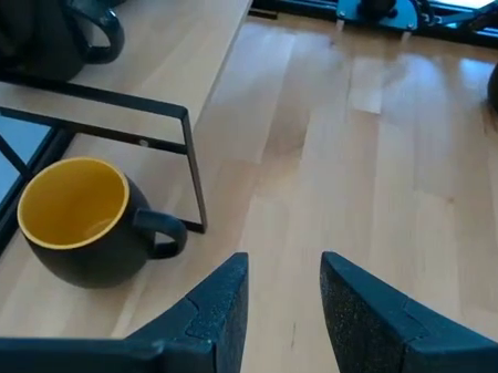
What would you say the width of the black mug at column 90, row 225 is?
Answer: 11.8 cm
From where this photo was taken, how far away is the black mug at column 90, row 225?
Answer: 34.5 cm
